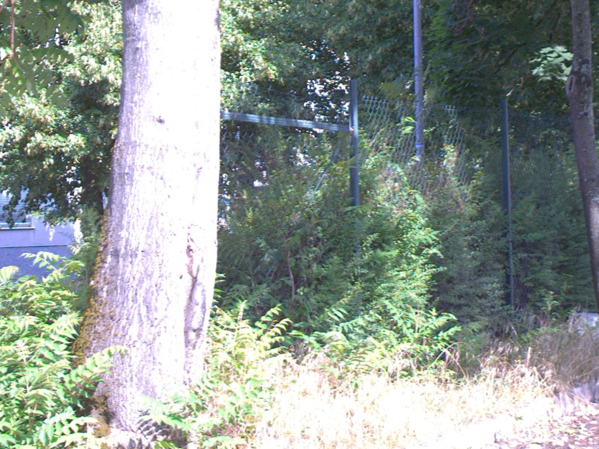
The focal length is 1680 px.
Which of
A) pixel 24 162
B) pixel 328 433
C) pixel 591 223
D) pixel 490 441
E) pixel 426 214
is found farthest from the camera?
pixel 24 162

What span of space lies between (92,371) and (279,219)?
2.46 metres

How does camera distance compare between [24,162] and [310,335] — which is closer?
[310,335]

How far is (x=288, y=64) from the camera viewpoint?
23769mm

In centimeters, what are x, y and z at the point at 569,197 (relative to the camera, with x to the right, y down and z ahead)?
(245, -24, 1526)

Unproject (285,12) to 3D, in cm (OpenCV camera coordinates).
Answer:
(-22, -327, 2610)

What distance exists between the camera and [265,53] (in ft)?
78.8

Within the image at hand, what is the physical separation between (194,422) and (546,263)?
7.16 meters

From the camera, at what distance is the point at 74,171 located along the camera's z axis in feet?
76.9

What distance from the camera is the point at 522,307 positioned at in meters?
14.1

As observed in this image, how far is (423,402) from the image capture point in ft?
32.2

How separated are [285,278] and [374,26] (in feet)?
41.8

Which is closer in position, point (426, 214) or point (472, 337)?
point (472, 337)

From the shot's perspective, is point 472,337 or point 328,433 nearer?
point 328,433

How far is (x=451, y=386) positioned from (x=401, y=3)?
12226 mm

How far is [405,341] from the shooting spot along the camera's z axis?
37.1 feet

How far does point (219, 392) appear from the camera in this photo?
7750 millimetres

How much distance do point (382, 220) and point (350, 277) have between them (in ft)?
2.92

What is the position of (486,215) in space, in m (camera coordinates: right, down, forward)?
(1.43, -0.07, 12.94)

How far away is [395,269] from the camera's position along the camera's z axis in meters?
11.2

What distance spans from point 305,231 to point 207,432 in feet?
9.98

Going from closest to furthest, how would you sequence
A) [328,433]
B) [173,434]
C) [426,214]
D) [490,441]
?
1. [173,434]
2. [328,433]
3. [490,441]
4. [426,214]

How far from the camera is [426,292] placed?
38.6 feet
